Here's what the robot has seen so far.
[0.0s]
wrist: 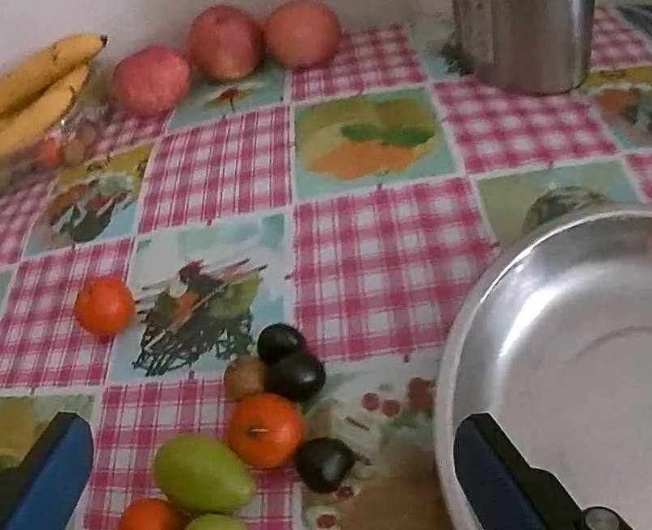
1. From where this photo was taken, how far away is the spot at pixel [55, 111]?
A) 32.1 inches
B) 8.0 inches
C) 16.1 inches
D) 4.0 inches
C)
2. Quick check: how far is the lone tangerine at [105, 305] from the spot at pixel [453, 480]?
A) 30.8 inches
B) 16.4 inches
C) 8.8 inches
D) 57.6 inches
C)
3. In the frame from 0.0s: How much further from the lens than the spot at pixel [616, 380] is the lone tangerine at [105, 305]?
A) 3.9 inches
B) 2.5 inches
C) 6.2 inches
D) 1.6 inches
B)
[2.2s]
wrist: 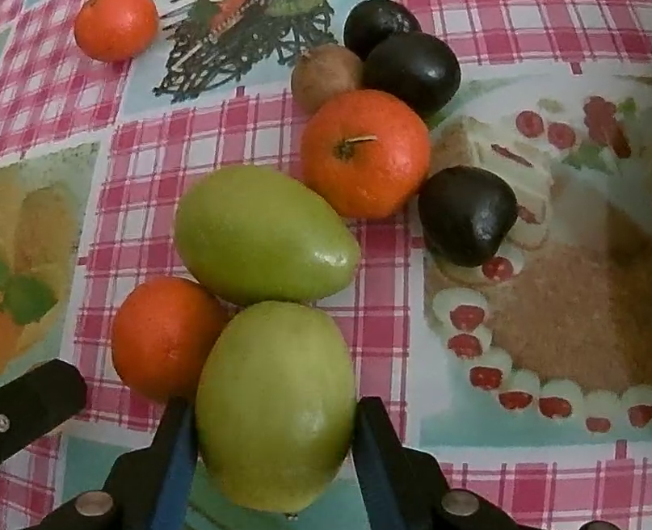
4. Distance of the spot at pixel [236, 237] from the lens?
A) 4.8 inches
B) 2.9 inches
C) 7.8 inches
A)
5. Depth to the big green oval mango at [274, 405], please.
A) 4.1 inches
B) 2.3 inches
A)
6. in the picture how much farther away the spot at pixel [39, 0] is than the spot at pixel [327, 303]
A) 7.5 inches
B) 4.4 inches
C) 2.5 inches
B)
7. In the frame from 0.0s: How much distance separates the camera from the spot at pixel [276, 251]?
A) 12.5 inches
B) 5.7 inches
A)
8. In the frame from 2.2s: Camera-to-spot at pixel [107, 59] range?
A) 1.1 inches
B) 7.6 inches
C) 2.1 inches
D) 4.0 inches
B)
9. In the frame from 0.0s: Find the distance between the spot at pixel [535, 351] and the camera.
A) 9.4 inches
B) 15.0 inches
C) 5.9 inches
A)
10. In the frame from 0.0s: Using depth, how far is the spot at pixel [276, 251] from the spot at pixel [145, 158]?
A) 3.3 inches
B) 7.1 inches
B)
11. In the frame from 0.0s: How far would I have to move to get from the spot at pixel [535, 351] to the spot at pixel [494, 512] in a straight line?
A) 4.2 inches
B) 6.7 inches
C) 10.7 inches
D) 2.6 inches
B)
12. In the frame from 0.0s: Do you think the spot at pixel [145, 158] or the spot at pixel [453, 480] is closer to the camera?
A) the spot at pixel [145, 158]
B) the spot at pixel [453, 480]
B)
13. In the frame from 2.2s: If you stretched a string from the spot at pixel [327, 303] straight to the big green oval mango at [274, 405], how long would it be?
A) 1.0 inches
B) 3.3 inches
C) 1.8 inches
C)
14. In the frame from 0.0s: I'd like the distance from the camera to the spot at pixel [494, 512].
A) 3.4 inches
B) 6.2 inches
A)
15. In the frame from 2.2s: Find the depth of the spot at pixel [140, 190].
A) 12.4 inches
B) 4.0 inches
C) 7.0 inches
C)
